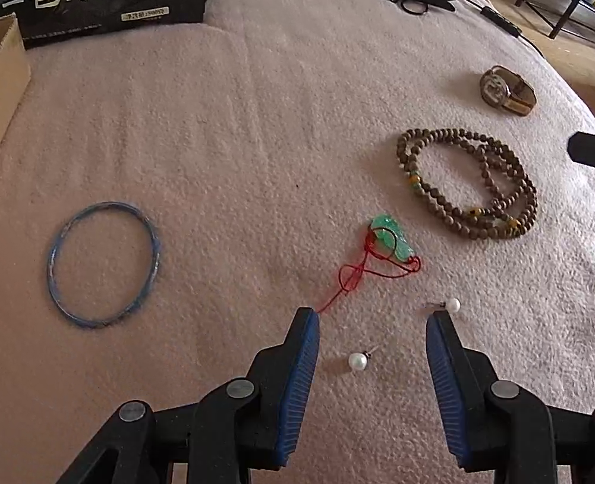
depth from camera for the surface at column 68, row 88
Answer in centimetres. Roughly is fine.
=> 24
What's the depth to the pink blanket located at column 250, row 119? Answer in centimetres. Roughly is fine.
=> 24
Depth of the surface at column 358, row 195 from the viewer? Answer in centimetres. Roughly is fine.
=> 22
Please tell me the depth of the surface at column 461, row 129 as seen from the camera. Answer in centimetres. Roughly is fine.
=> 25
